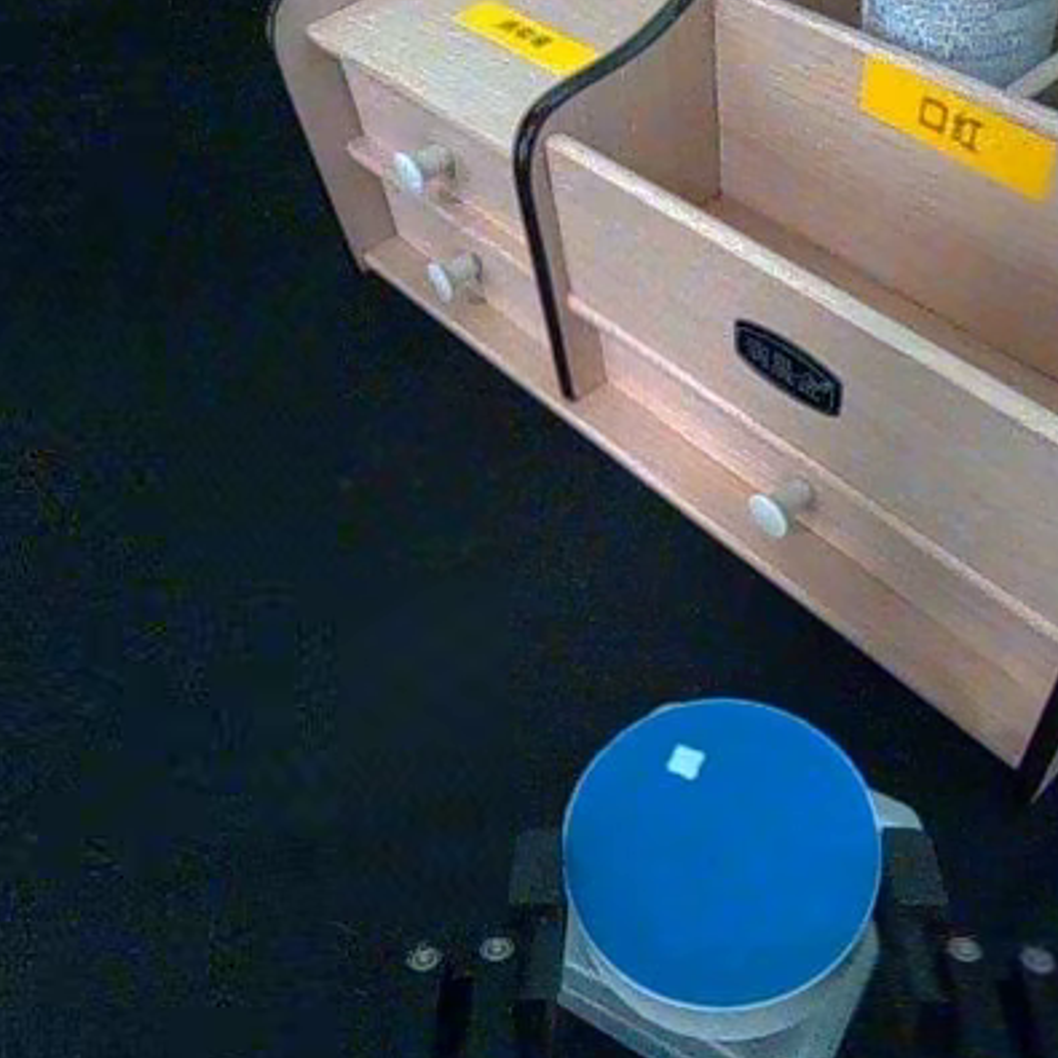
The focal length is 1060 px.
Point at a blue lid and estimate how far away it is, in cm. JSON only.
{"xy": [719, 837], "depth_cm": 15.1}
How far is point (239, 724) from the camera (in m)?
0.260
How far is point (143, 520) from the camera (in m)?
0.302
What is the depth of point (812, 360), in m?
0.215
